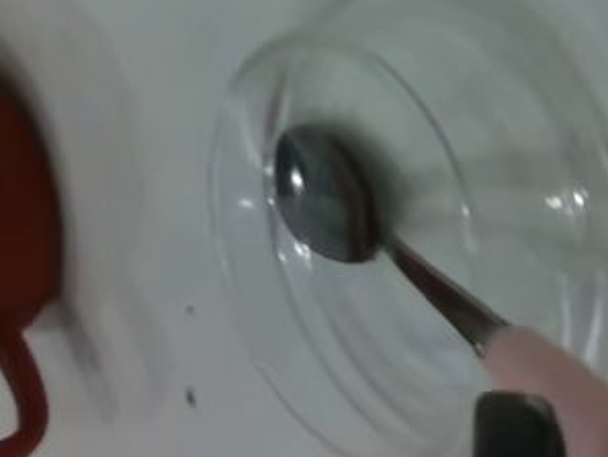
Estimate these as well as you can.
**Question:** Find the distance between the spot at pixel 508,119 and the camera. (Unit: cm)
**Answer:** 20.0 cm

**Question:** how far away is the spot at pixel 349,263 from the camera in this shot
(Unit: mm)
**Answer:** 236 mm

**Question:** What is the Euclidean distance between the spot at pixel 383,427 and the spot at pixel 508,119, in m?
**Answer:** 0.077 m

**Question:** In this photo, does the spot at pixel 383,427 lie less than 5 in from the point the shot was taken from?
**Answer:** No

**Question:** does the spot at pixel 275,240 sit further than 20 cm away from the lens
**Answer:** Yes

